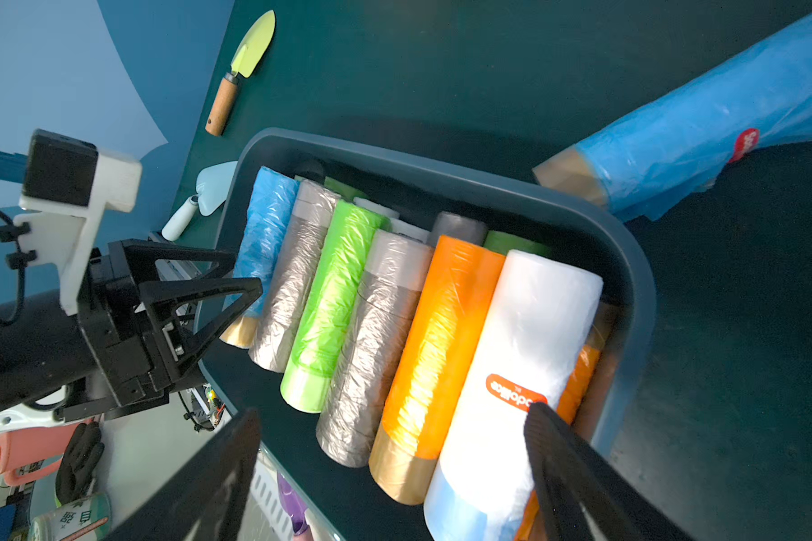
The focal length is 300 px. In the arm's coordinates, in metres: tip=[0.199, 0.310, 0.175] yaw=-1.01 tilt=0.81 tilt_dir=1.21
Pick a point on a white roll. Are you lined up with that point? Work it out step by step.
White roll: pixel (522, 337)
Going straight down, the gripper lands at: (468, 382)
Error right in the picture ≈ 0.027 m
Error up in the picture ≈ 0.023 m
Picture right, in the arm's axes = (cos(yaw), sin(yaw)) = (cos(-1.01), sin(-1.01)) = (0.532, -0.847)
Picture up, in the arm's axes = (-sin(yaw), cos(yaw)) = (0.847, 0.532)
Move = error right × picture right + error up × picture up = 0.027 × (0.532, -0.847) + 0.023 × (0.847, 0.532) = (0.034, -0.011) m
New position = tip + move = (0.199, 0.310) + (0.034, -0.011) = (0.233, 0.299) m
Distance to move = √(0.034² + (-0.011)²) = 0.036 m
Lined up (within 0.02 m)? 0.036 ≥ 0.02, so no
